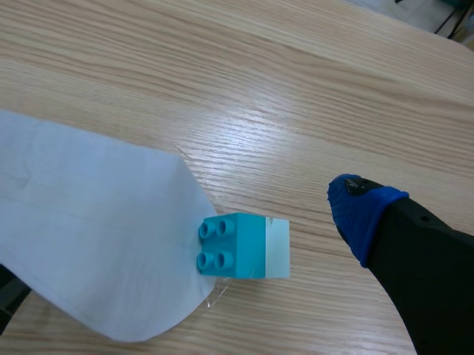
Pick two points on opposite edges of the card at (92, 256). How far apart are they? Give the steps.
Physical span ~ 10.1 cm
Endpoints: (76, 319), (122, 141)
Apparent span = sqrt((122 - 76)**2 + (319 - 141)**2) = 184 px
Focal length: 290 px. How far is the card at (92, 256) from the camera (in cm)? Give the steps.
Distance from the camera = focal length * physical span / apparent span = 290 * 10.1 / 184 = 15.9 cm
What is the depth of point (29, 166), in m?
0.155
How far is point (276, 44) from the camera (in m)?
0.248
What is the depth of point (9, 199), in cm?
14.7
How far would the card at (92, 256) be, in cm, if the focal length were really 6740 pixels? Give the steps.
Distance from the camera = focal length * physical span / apparent span = 6740 * 10.1 / 184 = 370.0 cm
